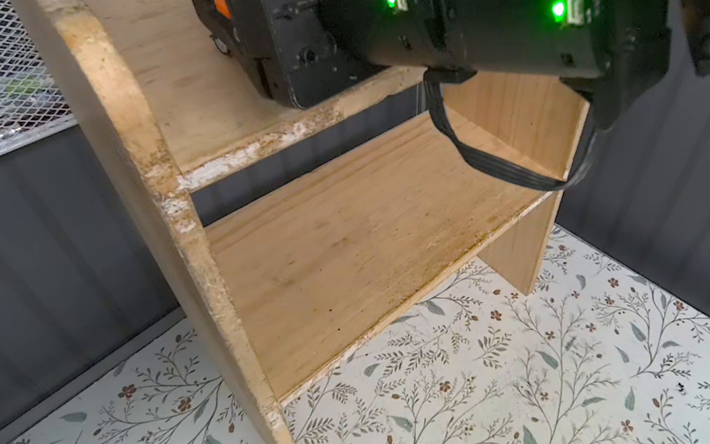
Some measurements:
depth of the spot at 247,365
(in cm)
Approximately 32.1 cm

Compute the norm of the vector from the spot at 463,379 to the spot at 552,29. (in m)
Approximately 0.529 m

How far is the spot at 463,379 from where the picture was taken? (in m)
Approximately 0.587 m

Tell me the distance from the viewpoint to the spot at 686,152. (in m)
Approximately 0.562 m

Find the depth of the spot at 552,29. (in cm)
Approximately 12.5 cm

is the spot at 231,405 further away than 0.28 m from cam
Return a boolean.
True

